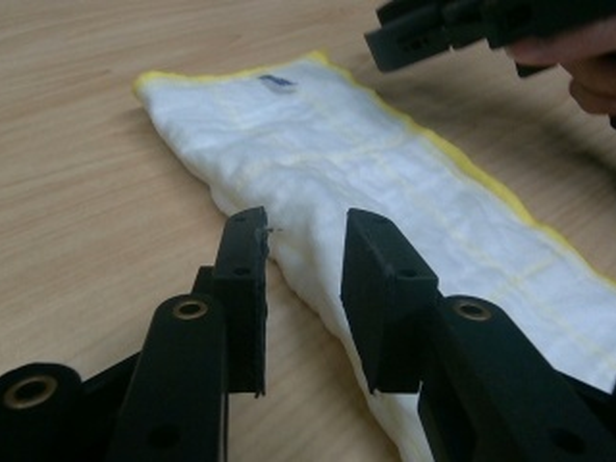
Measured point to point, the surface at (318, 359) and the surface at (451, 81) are 23.0 centimeters apart.
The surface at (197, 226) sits 17.7 centimeters from the camera.
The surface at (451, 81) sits 29.8 centimeters from the camera.
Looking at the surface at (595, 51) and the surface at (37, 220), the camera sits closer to the surface at (37, 220).
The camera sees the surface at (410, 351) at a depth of 8.0 centimeters.
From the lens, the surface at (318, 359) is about 15.0 centimeters away.
